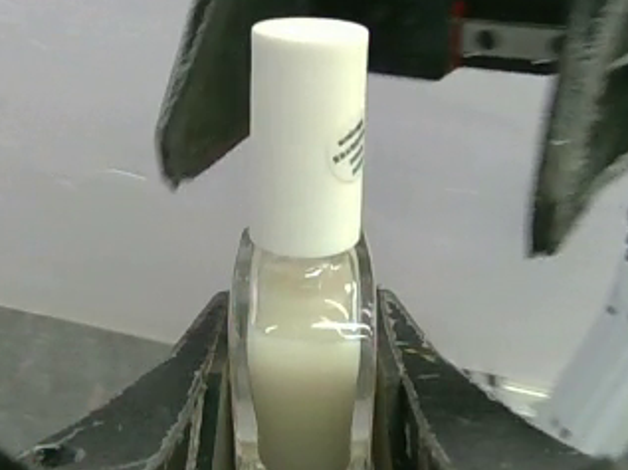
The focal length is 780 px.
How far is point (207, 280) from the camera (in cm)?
86.6
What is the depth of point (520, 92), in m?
0.735
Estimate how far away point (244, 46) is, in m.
0.180
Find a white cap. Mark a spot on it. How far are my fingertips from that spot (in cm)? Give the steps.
Where the fingertips would meet: at (308, 308), depth ~ 14.9 cm
White cap: at (308, 108), depth ~ 9.8 cm
Ahead = object depth - fingertip depth = 9.8 - 14.9 = -5.1 cm
Right of the fingertips ~ 0.1 cm
Down from the fingertips ~ -3.2 cm
Total distance = sqrt(ahead**2 + right**2 + down**2) = sqrt((-5.1)**2 + 0.1**2 + (-3.2)**2) = 6.0 cm
